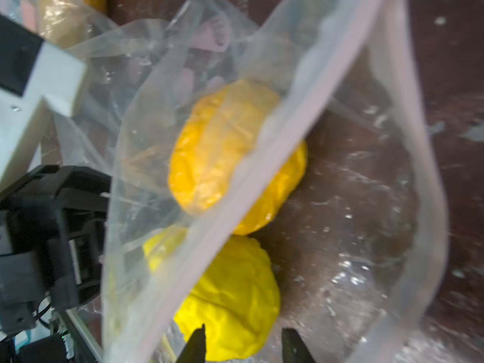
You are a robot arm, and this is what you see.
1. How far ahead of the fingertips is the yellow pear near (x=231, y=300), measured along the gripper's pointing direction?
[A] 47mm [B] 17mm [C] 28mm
[C] 28mm
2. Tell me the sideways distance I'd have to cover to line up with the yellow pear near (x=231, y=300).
left 6mm
